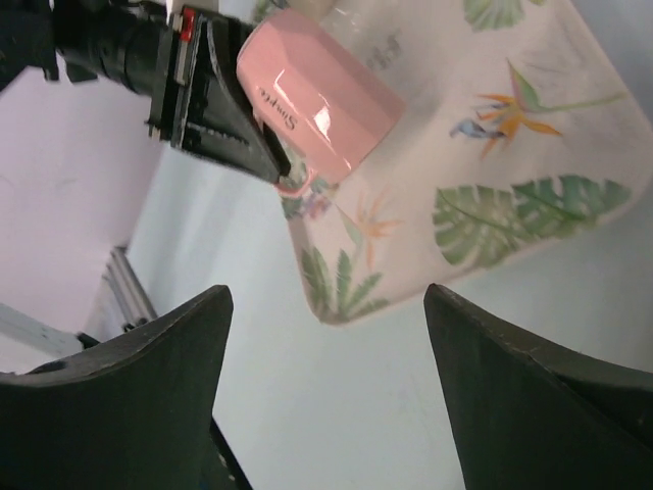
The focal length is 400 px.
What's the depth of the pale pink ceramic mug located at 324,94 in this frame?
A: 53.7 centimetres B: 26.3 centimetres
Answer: B: 26.3 centimetres
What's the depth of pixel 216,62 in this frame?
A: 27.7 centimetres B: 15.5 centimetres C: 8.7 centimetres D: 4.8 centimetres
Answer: A: 27.7 centimetres
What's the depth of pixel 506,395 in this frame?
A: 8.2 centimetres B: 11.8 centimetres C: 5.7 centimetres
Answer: A: 8.2 centimetres
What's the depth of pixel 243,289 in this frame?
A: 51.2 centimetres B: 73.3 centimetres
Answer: A: 51.2 centimetres
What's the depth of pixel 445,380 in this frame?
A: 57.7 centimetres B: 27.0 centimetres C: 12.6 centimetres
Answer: C: 12.6 centimetres
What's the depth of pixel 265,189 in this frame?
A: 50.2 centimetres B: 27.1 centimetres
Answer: A: 50.2 centimetres
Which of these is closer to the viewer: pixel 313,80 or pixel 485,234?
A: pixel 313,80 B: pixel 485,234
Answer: A: pixel 313,80
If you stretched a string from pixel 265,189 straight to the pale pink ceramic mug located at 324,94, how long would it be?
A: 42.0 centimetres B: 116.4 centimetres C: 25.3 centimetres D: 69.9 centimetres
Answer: C: 25.3 centimetres
